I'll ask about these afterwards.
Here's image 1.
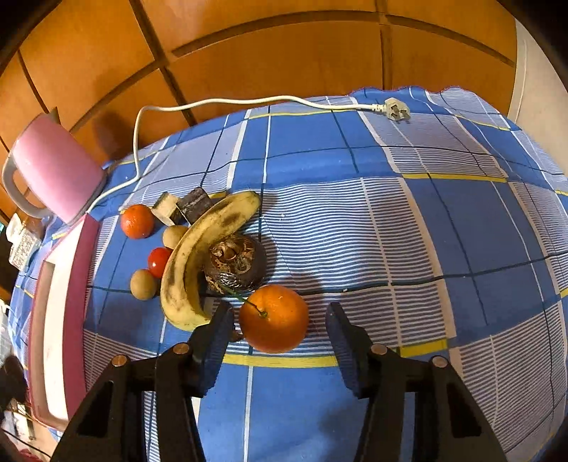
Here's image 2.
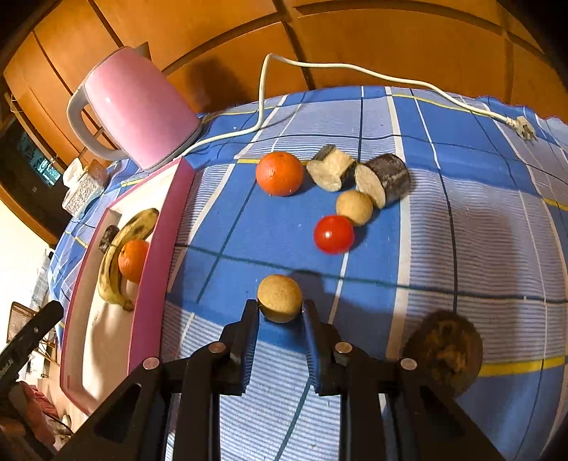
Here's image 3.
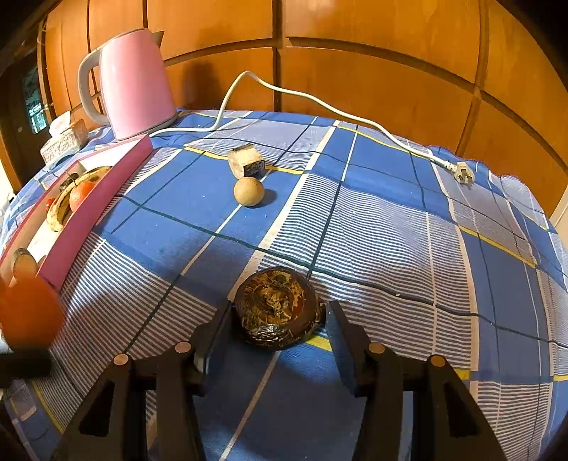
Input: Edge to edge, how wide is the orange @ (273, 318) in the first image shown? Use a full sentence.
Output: The breadth of the orange @ (273, 318) in the first image shown is about 1.5 inches.
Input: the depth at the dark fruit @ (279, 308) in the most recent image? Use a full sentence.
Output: The distance from the camera to the dark fruit @ (279, 308) in the most recent image is 3.9 inches.
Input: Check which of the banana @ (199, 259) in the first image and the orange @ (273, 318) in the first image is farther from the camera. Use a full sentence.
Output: Between the banana @ (199, 259) in the first image and the orange @ (273, 318) in the first image, the object deeper in the scene is the banana.
